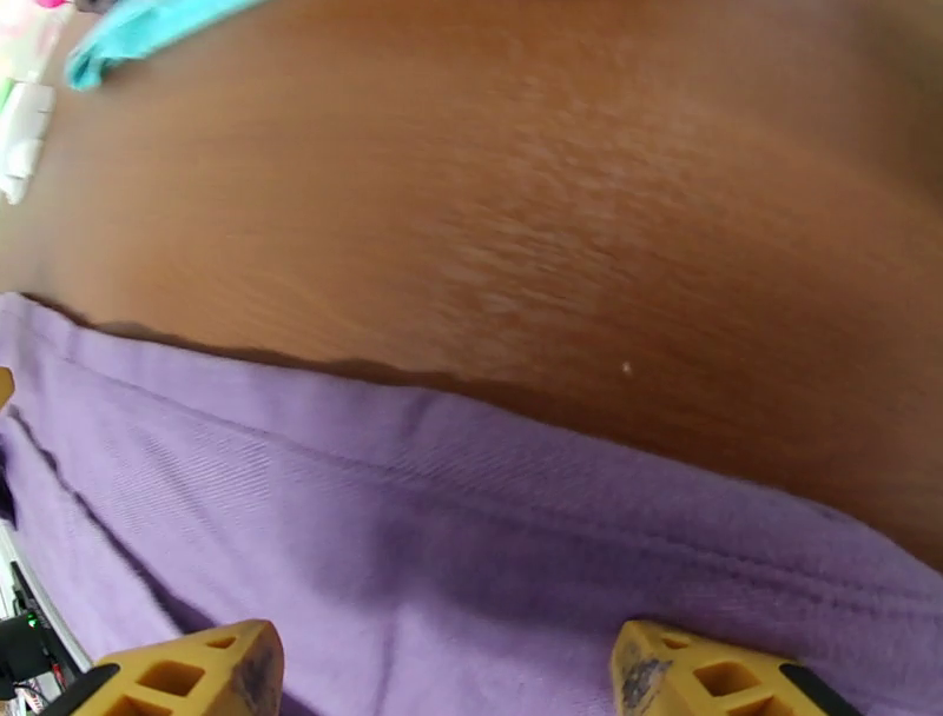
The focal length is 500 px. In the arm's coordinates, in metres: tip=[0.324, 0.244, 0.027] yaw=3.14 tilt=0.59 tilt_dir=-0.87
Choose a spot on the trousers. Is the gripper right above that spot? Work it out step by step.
Trousers: at (413, 529)
Going straight down, the gripper lands at: (493, 615)
Gap right in the image ≈ -0.020 m
Gap up in the image ≈ 0.018 m
Image right, in the arm's axes = (cos(yaw), sin(yaw)) = (cos(3.14), sin(3.14)) = (-1.000, 0.002)
Image up, in the arm's axes = (-sin(yaw), cos(yaw)) = (-0.002, -1.000)
Move = gap right × image right + gap up × image up = -0.020 × (-1.000, 0.002) + 0.018 × (-0.002, -1.000) = (0.020, -0.018) m
Goal = tip + move = (0.324, 0.244) + (0.020, -0.018) = (0.344, 0.226) m
Distance to move = √(0.020² + (-0.018)²) = 0.027 m
Lined up (within 0.02 m)? 0.027 ≥ 0.02, so no
